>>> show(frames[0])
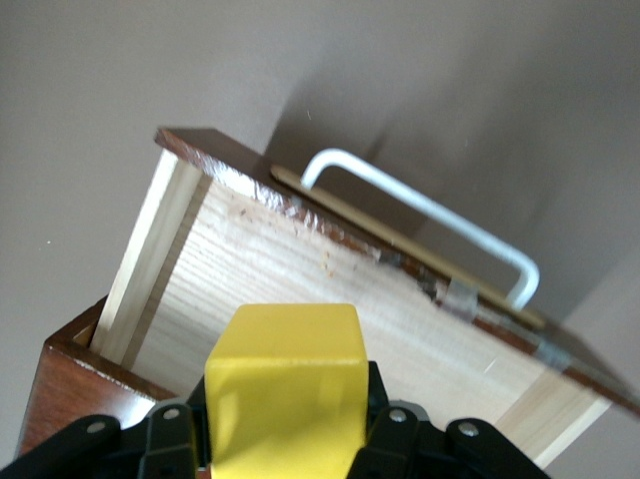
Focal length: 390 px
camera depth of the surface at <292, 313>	154 mm
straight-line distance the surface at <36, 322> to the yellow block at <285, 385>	559 mm
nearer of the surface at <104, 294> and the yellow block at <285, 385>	the yellow block at <285, 385>
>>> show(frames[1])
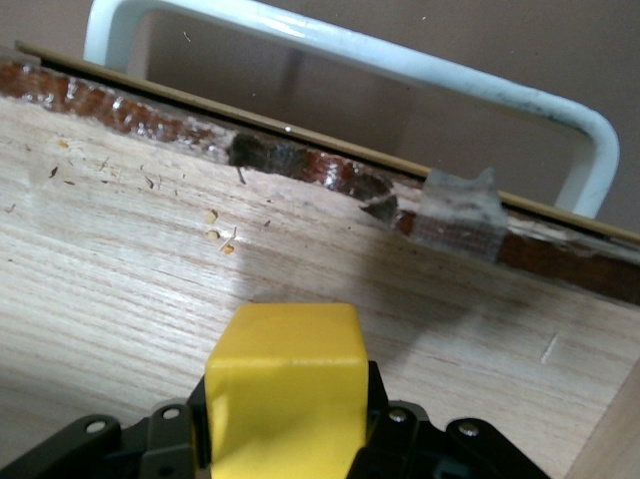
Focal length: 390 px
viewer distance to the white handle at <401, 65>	112 mm
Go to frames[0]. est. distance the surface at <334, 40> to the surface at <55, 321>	500 mm
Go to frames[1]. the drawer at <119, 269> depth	173 mm
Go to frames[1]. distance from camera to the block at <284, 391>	118 mm
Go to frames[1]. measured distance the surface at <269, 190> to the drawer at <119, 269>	79 mm
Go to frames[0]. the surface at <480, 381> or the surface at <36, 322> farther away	the surface at <36, 322>
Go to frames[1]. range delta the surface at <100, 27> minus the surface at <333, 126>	-143 mm
